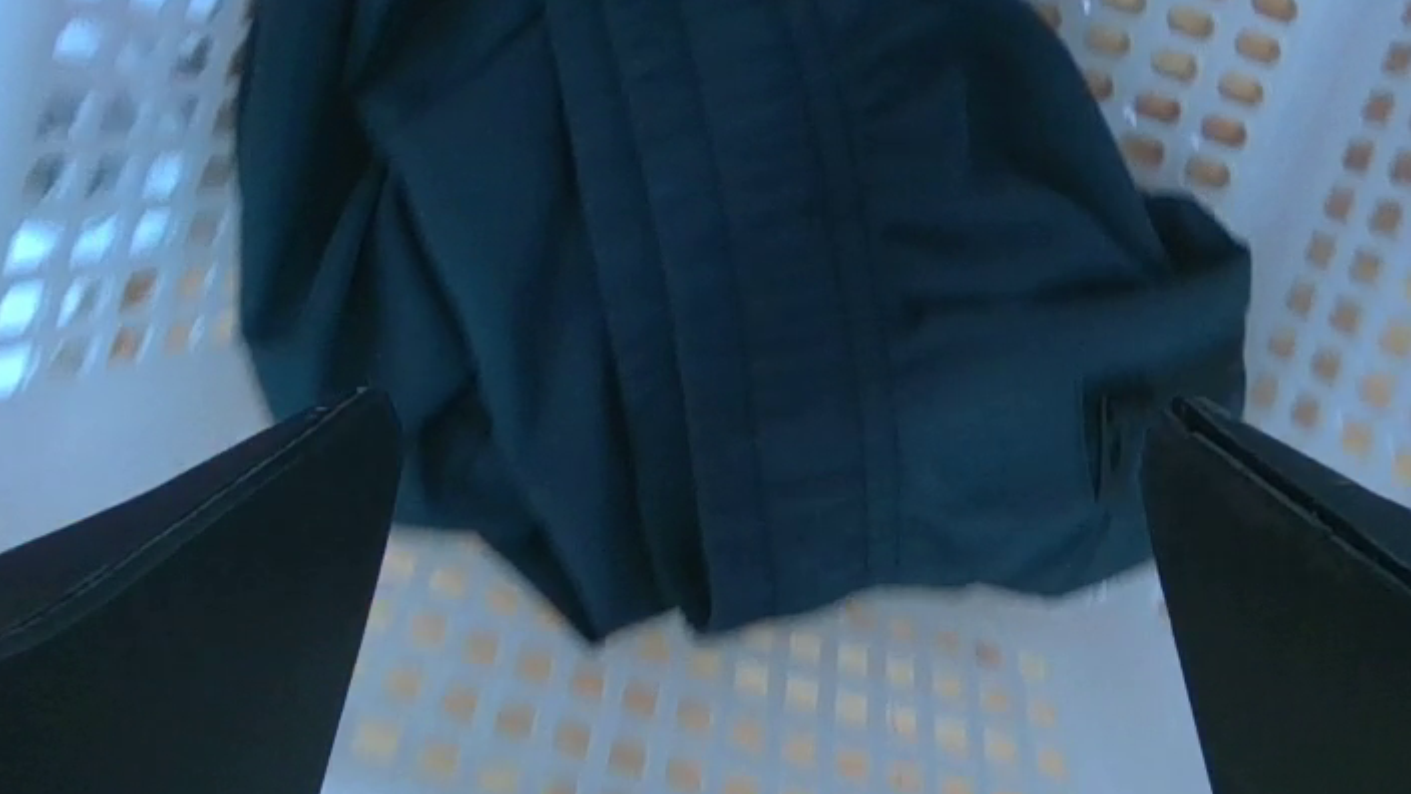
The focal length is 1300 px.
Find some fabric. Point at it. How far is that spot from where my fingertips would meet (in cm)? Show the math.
Where the fingertips would meet: pixel (759, 422), depth: about 14.9 cm
Fabric: pixel (696, 215), depth: about 22.5 cm
Forward = object depth - fingertip depth = 22.5 - 14.9 = 7.6 cm
Right of the fingertips: about -1.1 cm
Down from the fingertips: about -2.7 cm
Straight-line distance = sqrt(forward^2 + right^2 + down^2) = sqrt(7.6^2 + (-1.1)^2 + (-2.7)^2) = 8.1 cm
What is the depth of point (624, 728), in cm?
22.8
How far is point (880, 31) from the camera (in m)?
0.230
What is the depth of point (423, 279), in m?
0.231
